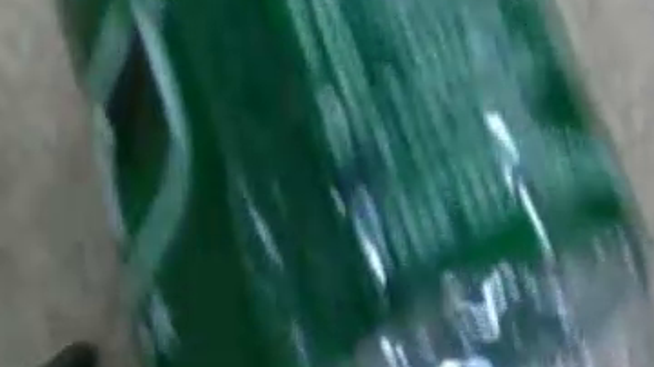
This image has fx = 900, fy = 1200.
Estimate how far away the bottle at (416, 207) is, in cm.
10.2
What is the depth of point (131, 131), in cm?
10.3
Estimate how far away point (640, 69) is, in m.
0.170
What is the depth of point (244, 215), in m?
0.093
